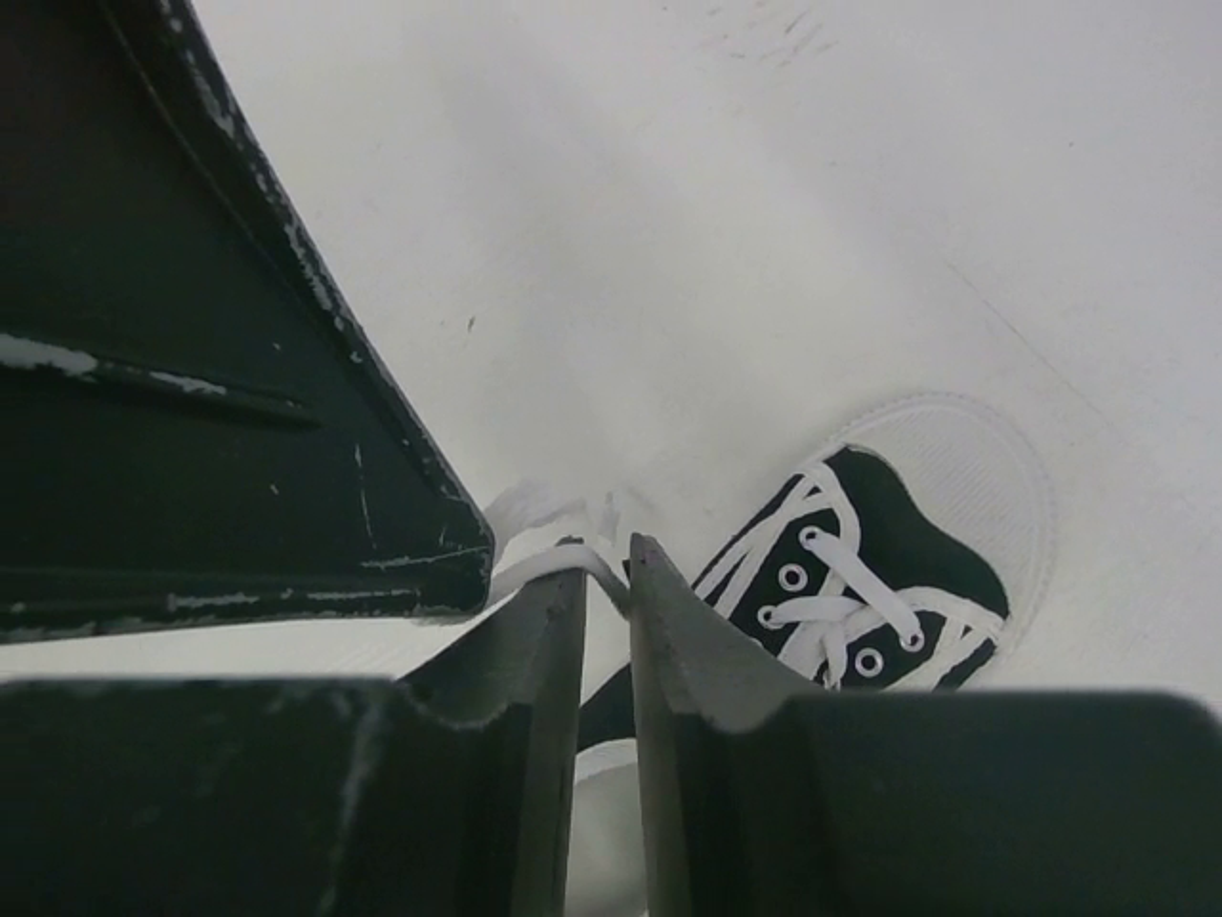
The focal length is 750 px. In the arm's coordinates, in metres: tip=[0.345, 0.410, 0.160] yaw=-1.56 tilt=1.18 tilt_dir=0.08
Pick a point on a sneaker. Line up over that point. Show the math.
Sneaker: pixel (892, 564)
Spot straight below the gripper: (671, 620)
Offset right in the picture ≈ 0.075 m
Offset up in the picture ≈ 0.013 m
Picture right, in the arm's axes = (cos(yaw), sin(yaw)) = (cos(-1.56), sin(-1.56)) = (0.011, -1.000)
Picture up, in the arm's axes = (-sin(yaw), cos(yaw)) = (1.000, 0.011)
Move = offset right × picture right + offset up × picture up = 0.075 × (0.011, -1.000) + 0.013 × (1.000, 0.011) = (0.014, -0.075) m
New position = tip + move = (0.345, 0.410) + (0.014, -0.075) = (0.359, 0.335) m
Length of the move = √(0.014² + (-0.075)²) = 0.076 m
Lined up before moving (within 0.02 m)? 0.076 ≥ 0.02, so no
